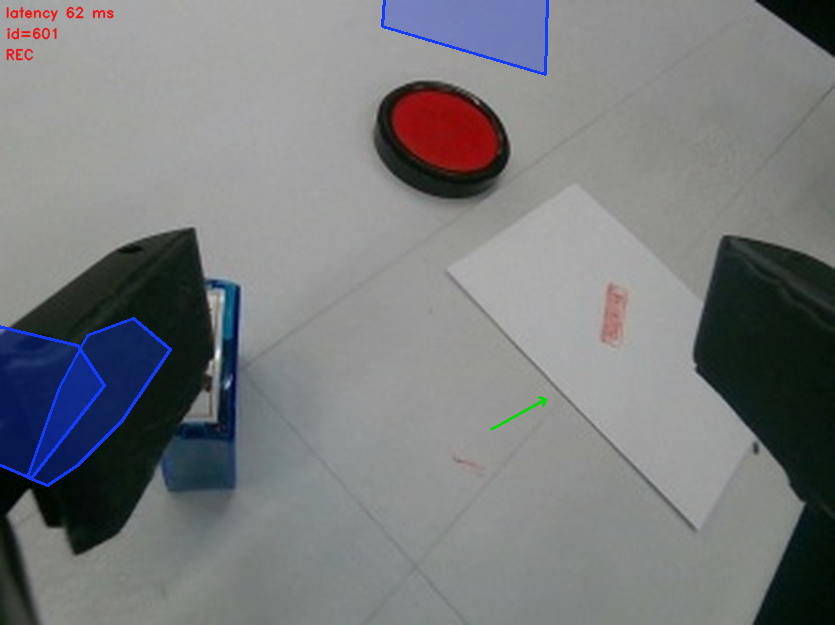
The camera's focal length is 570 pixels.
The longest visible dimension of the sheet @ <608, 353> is 15 cm.
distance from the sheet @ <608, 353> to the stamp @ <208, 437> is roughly 18 cm
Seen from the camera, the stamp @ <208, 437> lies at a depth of 15 cm.
